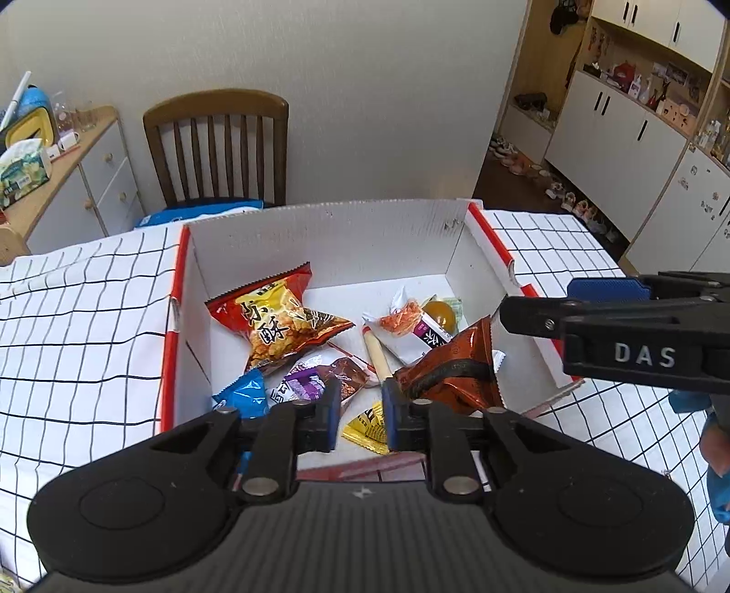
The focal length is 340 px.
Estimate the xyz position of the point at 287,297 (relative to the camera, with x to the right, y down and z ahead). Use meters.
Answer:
(-0.058, -0.005, 0.266)

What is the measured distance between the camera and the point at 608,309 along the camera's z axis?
0.09 meters

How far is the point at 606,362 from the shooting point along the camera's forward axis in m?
0.08

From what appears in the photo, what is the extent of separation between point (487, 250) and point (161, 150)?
97.8 centimetres

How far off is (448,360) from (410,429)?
5.72 inches

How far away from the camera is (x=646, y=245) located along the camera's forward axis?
146.1cm

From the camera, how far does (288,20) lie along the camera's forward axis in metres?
0.66

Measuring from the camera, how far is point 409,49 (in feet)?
2.64

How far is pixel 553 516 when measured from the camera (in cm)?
4.5

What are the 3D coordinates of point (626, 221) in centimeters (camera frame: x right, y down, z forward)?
(163.3, -50.6, 158.6)

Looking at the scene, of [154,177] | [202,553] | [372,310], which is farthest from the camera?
[154,177]

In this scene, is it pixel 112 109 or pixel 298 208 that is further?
pixel 112 109

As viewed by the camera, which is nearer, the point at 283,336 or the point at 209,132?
the point at 283,336

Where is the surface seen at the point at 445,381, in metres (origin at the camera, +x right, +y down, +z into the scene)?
(0.057, 0.052, 0.221)

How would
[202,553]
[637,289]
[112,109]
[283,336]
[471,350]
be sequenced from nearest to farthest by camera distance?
[202,553], [637,289], [471,350], [283,336], [112,109]

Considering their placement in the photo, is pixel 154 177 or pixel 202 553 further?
pixel 154 177

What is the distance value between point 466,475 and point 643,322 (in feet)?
0.22

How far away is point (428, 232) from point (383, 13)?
82.2cm

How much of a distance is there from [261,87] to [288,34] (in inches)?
6.97

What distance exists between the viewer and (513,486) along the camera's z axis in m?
0.06

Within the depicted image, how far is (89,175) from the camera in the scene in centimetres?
57.5

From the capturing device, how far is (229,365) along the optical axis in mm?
297

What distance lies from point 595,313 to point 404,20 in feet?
3.39
